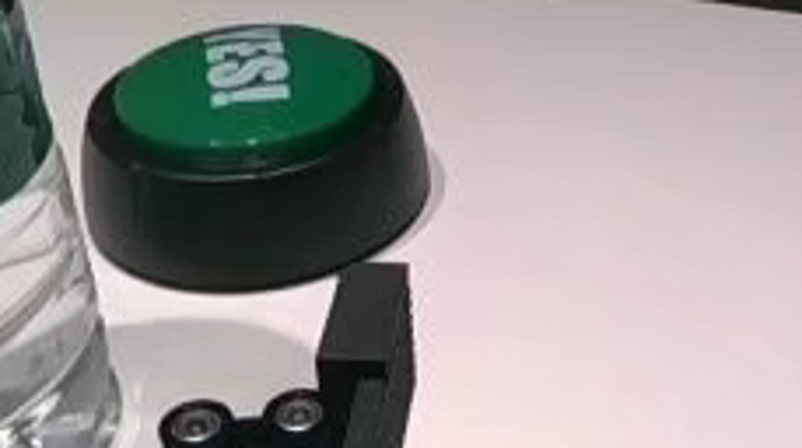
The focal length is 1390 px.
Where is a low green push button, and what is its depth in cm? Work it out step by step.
Location: (257, 155)
Edge pixels: (85, 157), (425, 157)
Span in the image = 425 − 85 = 340 px
Physical span ≈ 8.2 cm
Depth = focal length × physical span / span in the image = 1390 × 8.2 / 340 = 33.5 cm
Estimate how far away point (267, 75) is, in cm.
33.9
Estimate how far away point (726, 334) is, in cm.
32.0
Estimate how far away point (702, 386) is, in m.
0.30
